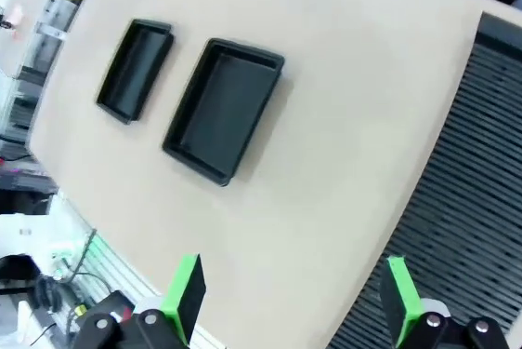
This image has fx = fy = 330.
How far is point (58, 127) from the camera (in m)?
0.690
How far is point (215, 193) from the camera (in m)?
0.472
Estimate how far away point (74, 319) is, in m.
0.783
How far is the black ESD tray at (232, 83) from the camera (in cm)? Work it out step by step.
True size ≈ 19.0 cm
Edges: (192, 169), (249, 46)
Apparent size = sqrt((249 - 192)^2 + (169 - 46)^2) = 136 px
Distance from the camera = focal length * true size / apparent size = 330 * 19.0 / 136 = 46.1 cm
